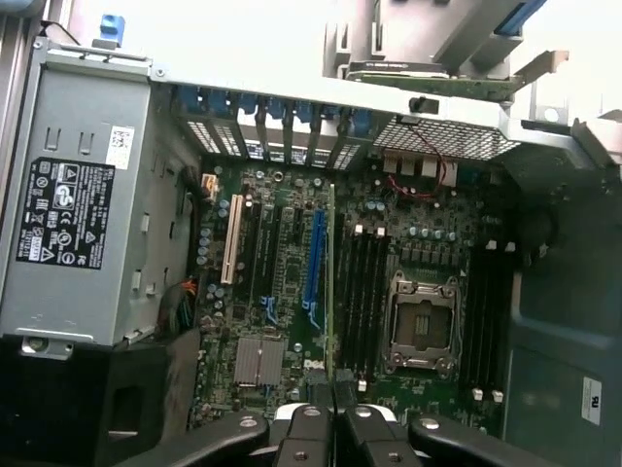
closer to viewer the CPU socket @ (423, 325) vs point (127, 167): point (127, 167)
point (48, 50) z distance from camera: 233 mm
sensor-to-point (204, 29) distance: 411 mm
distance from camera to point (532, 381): 349 mm
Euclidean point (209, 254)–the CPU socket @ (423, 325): 225 mm
